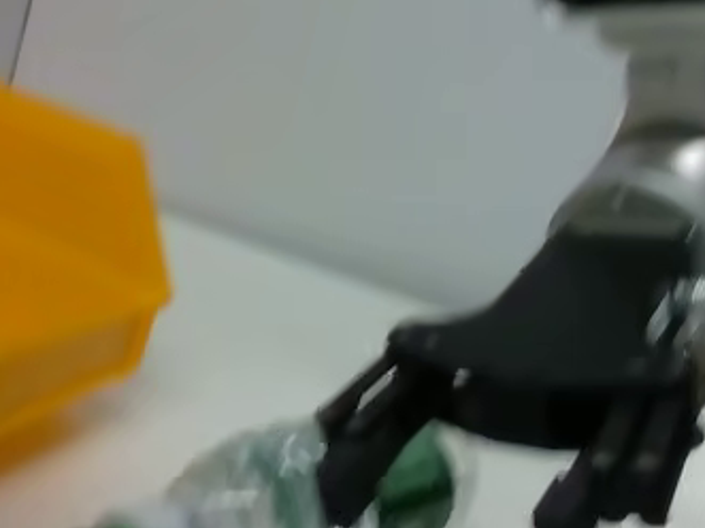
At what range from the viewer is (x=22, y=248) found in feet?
1.792

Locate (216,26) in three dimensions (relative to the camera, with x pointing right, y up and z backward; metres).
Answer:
(-0.090, 0.158, -0.854)

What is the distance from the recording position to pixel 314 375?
0.675 meters

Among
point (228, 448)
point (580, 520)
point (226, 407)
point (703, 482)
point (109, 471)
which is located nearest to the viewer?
point (580, 520)

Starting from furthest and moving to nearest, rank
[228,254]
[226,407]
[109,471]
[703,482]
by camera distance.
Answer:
[228,254] → [703,482] → [226,407] → [109,471]

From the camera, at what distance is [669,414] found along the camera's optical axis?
0.359 m

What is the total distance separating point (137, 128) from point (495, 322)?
53.7 cm

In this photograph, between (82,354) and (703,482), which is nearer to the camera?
(82,354)

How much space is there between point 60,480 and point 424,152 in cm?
43.4

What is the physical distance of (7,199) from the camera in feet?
1.804

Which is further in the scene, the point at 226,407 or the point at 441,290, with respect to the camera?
the point at 441,290

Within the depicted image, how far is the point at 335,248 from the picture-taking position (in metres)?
0.882

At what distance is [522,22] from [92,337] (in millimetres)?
439

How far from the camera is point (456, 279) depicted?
2.875 ft

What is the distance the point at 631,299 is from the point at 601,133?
472 mm

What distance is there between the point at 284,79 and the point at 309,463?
18.16 inches

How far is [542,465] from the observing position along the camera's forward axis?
2.153ft

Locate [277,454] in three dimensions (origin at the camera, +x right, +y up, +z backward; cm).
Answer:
(-2.5, -6.4, -43.5)

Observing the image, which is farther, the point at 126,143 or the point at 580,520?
the point at 126,143

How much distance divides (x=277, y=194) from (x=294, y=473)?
0.464 metres

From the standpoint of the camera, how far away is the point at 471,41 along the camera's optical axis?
0.837 metres

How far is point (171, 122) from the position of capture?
87.4 cm

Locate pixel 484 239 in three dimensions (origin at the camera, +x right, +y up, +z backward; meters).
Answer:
(0.087, 0.016, -0.867)
